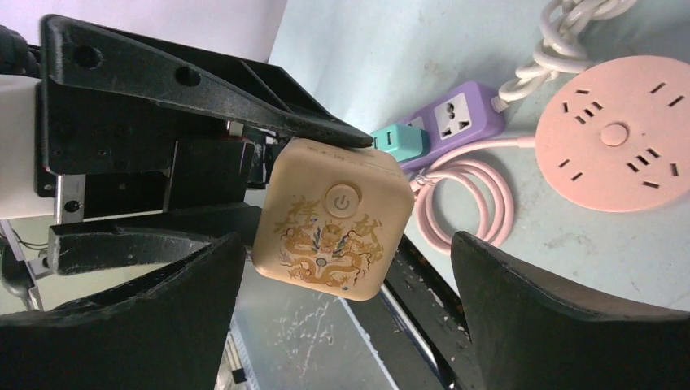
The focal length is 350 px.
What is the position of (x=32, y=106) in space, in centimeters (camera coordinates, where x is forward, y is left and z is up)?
(14.0, 12.7, 3.6)

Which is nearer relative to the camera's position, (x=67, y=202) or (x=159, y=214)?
(x=67, y=202)

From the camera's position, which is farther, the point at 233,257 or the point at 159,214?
the point at 159,214

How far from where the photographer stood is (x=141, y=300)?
7.8 centimetres

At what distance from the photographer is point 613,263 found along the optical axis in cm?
24.6

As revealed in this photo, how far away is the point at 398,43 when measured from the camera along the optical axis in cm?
41.6

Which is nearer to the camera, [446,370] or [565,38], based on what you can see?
[565,38]

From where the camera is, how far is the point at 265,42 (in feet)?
2.391

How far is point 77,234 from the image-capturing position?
14.6cm

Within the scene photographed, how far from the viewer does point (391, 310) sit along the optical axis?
16.05 inches

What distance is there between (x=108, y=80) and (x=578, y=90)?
0.276 meters

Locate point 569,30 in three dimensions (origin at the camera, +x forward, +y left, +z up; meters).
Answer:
(0.239, -0.153, 0.114)

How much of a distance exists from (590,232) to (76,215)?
32.0 centimetres

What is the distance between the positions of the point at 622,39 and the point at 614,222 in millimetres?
130

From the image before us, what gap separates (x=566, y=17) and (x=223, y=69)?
0.752 feet

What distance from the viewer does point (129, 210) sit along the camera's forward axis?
18.2cm

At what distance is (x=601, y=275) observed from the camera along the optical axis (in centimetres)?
25.2

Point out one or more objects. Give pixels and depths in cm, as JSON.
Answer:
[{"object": "beige cube", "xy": [329, 220], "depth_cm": 13.4}]
